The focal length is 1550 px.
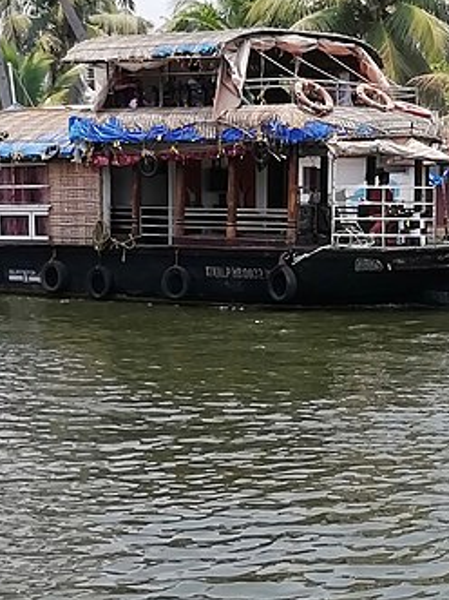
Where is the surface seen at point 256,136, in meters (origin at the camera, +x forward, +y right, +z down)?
(24.15, 0.49, -2.53)

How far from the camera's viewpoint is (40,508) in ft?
36.9

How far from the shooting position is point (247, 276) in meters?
24.9

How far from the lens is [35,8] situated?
4679 cm

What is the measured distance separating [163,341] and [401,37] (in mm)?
16925

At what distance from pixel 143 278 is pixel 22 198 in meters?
3.40

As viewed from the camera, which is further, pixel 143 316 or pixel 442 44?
pixel 442 44

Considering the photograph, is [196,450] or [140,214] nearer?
[196,450]

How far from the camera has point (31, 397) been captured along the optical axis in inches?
645

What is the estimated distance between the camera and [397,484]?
1186cm

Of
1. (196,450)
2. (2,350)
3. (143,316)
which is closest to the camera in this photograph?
(196,450)

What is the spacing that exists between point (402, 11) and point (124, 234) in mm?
11612

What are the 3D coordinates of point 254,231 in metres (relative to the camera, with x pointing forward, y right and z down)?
(25.64, 0.49, -1.13)

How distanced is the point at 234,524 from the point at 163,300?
1559cm

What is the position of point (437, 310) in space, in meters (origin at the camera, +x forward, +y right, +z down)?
(24.38, 3.35, 0.17)

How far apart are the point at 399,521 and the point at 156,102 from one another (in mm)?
17372

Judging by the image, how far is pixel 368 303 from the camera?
24.5 metres

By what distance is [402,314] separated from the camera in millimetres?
23967

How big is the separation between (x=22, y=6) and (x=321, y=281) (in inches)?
1131

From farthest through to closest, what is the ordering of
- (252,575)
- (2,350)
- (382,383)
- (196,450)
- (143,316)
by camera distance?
(143,316) > (2,350) > (382,383) > (196,450) > (252,575)

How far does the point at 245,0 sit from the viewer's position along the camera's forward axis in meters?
38.8

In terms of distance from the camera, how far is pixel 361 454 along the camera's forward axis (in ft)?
43.2

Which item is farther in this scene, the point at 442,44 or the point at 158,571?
the point at 442,44
